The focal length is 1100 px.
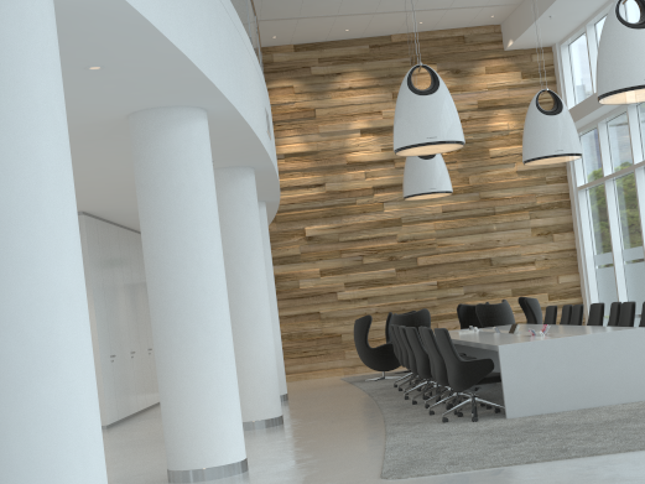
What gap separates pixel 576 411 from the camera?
34.3 ft

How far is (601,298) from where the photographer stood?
70.4 ft

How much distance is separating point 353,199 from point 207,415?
1328 cm

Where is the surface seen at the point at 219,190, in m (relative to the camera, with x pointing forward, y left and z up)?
(13.12, 1.19, 0.61)

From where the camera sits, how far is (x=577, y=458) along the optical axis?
7.69m

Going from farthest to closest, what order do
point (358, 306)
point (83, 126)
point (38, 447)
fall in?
point (358, 306)
point (83, 126)
point (38, 447)

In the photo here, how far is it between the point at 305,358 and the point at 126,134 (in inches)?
477

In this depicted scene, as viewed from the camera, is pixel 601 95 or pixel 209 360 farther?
pixel 601 95

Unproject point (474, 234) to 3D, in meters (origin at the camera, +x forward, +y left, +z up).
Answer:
(22.02, -3.07, 0.15)

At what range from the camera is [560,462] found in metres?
7.63

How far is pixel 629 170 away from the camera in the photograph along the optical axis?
18866mm

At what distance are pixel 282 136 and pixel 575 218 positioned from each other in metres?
6.10

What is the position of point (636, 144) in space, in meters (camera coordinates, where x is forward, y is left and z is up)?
(18.63, -5.43, 1.70)

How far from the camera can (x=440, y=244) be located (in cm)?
2203

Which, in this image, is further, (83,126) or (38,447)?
(83,126)

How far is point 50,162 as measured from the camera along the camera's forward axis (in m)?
5.59

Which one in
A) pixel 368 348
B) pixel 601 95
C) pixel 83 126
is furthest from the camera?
pixel 368 348

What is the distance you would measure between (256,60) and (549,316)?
273 inches

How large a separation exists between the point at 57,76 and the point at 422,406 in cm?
817

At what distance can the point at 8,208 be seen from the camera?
544cm

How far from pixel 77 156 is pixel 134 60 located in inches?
153

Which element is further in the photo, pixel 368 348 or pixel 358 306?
pixel 358 306

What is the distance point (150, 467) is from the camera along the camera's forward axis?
10.5 metres
